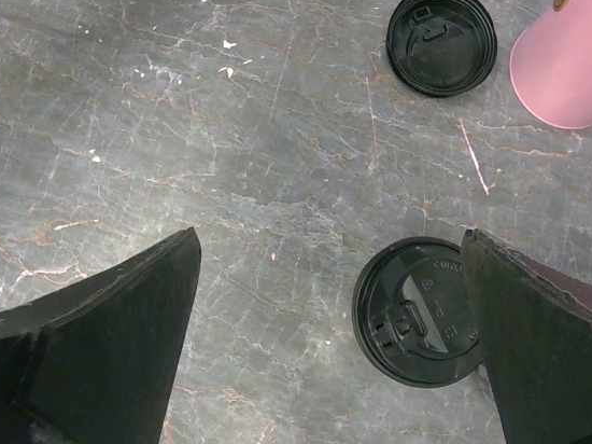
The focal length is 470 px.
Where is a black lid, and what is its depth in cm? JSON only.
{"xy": [442, 44], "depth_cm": 39.4}
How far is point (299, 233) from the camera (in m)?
0.377
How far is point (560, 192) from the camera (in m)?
0.402
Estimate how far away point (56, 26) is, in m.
0.388
